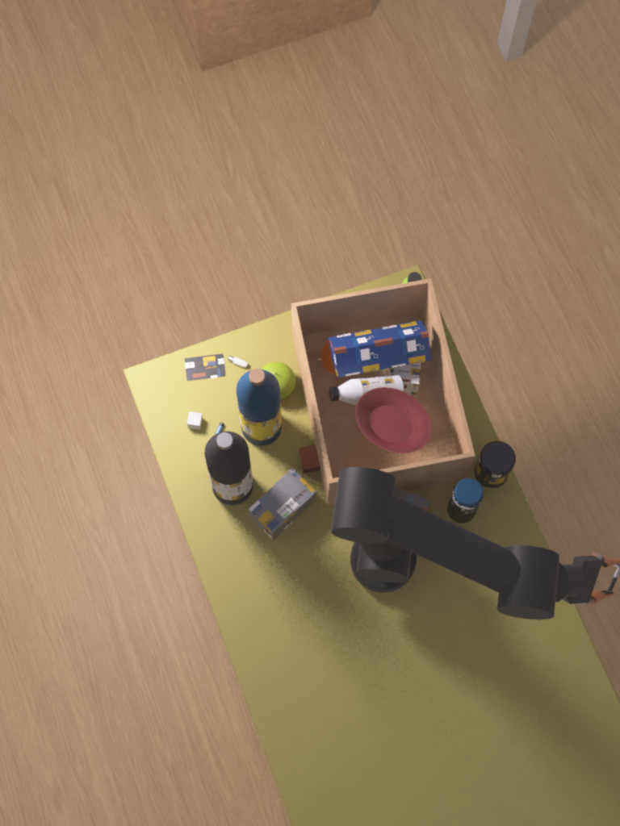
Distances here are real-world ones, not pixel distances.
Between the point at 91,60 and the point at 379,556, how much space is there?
88.07 inches

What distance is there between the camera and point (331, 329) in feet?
9.859

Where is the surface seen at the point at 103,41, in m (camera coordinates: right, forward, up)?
(-0.642, 4.235, 1.157)

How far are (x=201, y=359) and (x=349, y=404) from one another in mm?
342

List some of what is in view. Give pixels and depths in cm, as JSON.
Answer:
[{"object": "box", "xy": [379, 348], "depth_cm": 283.3}, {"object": "block", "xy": [194, 420], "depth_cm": 291.4}]

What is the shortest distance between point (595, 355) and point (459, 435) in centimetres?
120.1

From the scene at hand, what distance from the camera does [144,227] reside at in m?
4.023

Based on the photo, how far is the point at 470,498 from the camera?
2.738 meters

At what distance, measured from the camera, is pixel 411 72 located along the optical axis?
4203mm

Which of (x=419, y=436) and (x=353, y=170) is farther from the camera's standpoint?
(x=353, y=170)

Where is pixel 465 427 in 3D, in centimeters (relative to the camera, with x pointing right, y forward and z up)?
(31.5, 276.1, -3.0)

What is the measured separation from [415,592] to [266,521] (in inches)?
13.52

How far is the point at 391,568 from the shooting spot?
2.676m

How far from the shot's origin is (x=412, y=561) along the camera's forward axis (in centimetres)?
280.7

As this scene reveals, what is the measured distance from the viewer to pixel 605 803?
8.804 ft

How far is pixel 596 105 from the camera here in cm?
416.7

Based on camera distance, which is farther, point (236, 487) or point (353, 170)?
point (353, 170)
